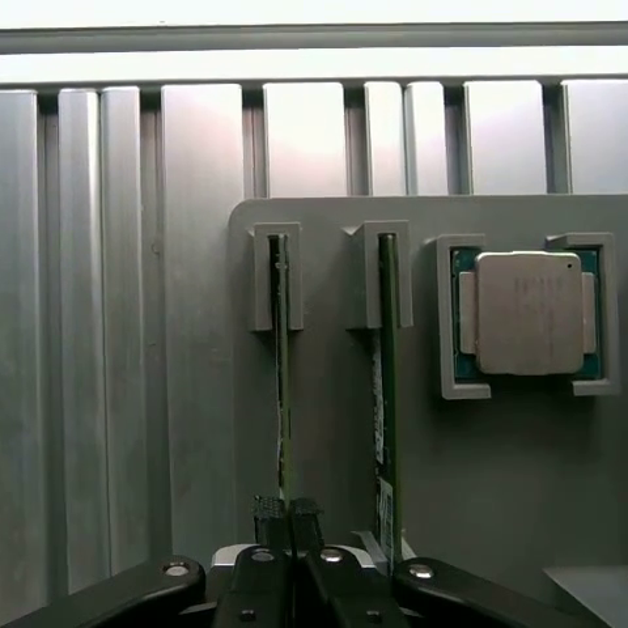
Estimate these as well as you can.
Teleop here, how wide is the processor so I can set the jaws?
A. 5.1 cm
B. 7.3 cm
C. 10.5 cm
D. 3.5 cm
A
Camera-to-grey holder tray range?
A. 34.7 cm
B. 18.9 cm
B
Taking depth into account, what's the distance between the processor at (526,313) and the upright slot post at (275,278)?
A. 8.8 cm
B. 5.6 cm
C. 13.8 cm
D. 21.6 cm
A
